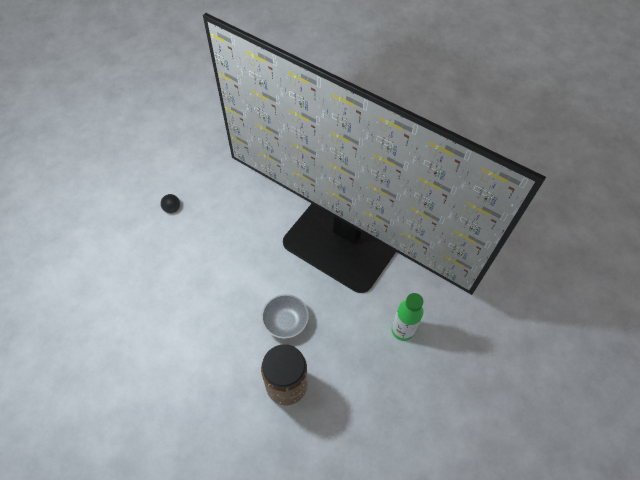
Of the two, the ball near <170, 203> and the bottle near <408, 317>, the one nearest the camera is the bottle.
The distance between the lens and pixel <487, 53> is 1.459m.
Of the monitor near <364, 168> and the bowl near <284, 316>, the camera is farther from the bowl.
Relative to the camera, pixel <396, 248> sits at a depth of 1.021m.
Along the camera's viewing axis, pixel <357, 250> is 1.124m out.
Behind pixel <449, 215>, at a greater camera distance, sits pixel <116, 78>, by 0.543m.
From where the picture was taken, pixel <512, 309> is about 1.071m away.
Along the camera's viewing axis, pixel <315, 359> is 1.013m out.
